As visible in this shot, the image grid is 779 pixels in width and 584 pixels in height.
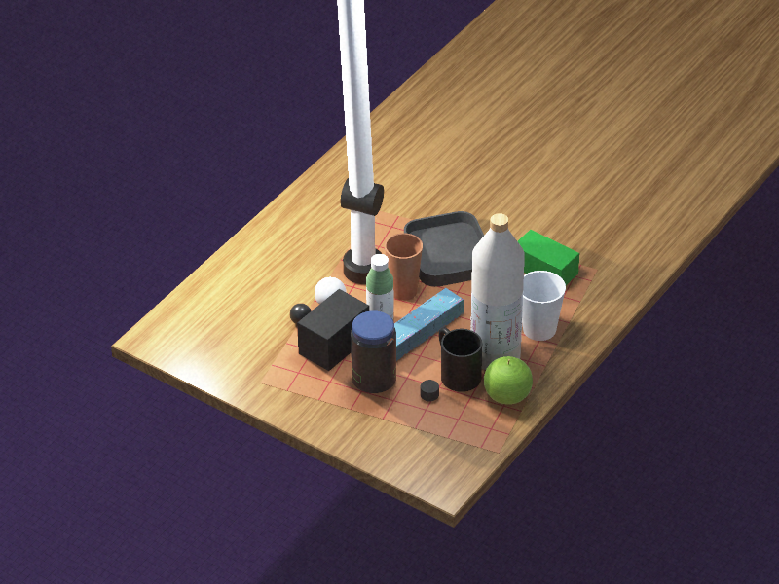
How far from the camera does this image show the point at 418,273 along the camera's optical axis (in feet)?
14.692

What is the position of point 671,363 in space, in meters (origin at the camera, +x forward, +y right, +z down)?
(5.584, 0.625, 0.159)

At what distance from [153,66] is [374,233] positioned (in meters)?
2.040

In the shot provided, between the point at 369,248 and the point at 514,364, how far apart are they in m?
0.392

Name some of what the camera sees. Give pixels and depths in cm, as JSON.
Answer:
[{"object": "box", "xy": [329, 329], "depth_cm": 434.2}]

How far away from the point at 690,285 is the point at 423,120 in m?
1.127

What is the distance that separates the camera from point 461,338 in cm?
434.2

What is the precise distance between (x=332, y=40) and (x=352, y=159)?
2.161 meters

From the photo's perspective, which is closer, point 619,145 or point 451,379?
point 451,379

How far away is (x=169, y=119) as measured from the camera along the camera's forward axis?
6238 millimetres

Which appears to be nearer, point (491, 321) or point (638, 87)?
point (491, 321)

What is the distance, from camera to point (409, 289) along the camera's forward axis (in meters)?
4.490

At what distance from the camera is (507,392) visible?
13.990 ft

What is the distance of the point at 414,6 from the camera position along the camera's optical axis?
21.589ft

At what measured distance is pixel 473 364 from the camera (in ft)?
14.109

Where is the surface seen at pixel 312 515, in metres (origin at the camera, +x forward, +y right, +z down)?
(5.255, -0.161, 0.466)

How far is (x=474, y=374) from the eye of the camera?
4.318 meters

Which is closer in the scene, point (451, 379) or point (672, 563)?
point (451, 379)
